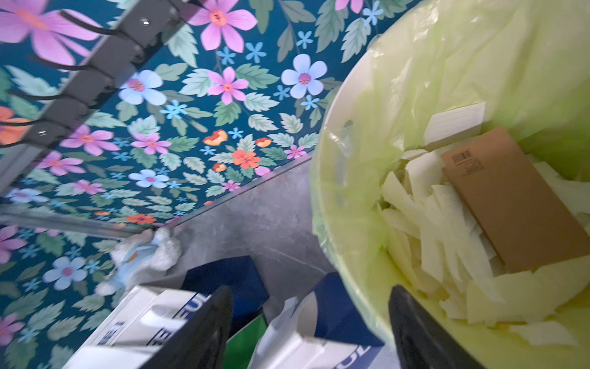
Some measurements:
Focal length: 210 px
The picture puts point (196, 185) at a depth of 0.602 metres.
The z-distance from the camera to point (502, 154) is 0.234 metres.
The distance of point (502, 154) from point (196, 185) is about 0.656 metres.
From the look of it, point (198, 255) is 0.648 metres from the camera.
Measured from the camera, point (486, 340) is 0.182 metres away.
